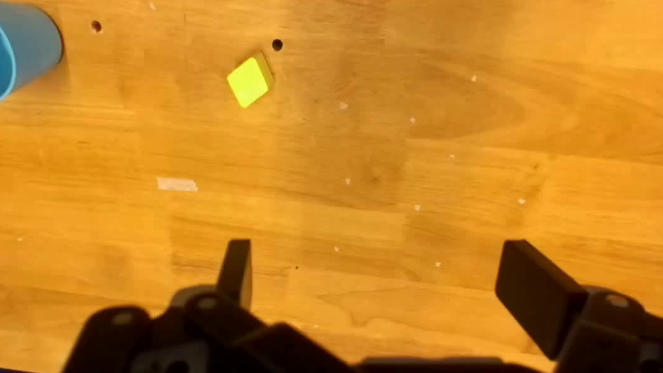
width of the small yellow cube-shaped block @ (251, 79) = 35 millimeters
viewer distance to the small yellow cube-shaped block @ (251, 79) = 371 millimeters
